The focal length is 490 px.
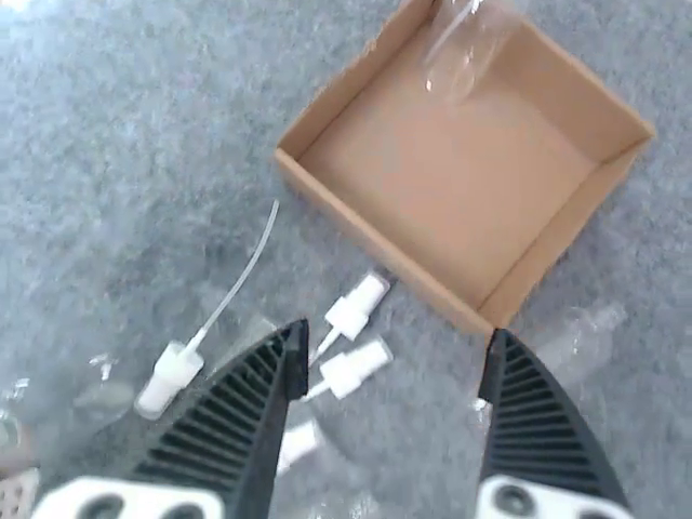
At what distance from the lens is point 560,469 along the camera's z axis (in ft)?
0.279

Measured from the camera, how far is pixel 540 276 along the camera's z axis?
0.924ft

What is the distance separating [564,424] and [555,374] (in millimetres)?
242

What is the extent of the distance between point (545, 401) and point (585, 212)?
0.224m

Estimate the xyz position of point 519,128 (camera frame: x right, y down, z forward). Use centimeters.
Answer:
(11.2, -9.1, 33.5)

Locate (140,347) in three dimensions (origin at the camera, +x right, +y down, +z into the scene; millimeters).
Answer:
(-133, 53, 300)

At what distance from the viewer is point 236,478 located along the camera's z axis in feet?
0.276

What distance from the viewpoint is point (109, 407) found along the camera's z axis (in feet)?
0.964

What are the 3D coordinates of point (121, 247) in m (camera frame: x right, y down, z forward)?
(-0.147, -0.009, 0.306)

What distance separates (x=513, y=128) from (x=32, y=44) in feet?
1.058

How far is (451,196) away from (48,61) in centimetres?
27.7

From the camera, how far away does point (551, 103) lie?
318mm

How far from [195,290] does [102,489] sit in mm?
241

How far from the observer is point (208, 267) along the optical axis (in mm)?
308

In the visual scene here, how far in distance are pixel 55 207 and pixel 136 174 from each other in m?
0.053

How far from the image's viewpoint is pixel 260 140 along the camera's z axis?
31.9 centimetres

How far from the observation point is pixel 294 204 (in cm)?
31.5

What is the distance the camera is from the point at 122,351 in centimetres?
30.0
